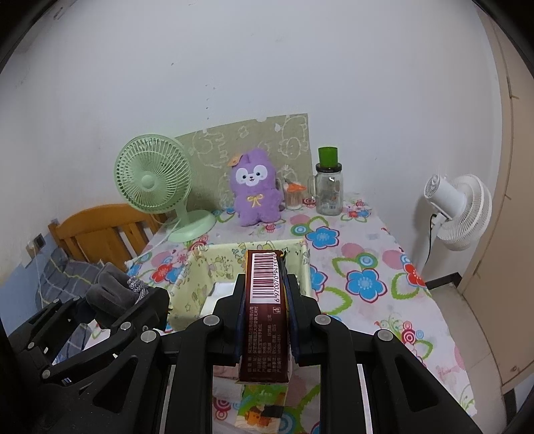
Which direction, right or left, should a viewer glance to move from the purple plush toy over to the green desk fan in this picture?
Left.
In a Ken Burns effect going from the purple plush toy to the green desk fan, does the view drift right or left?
Left.
